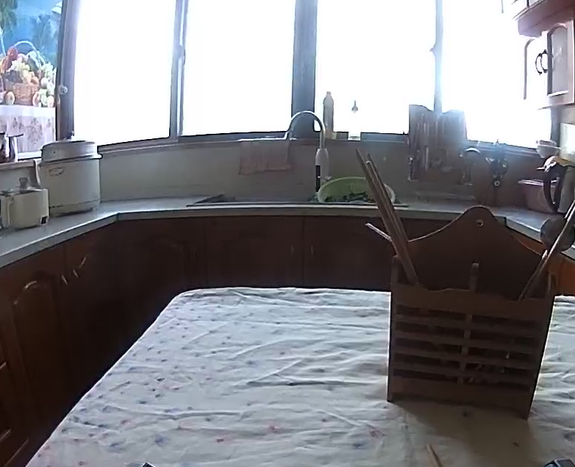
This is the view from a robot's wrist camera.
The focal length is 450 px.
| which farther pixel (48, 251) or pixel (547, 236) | Pixel (48, 251) |
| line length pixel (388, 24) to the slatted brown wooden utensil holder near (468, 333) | 2.18 m |
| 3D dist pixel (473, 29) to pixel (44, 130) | 2.30 m |
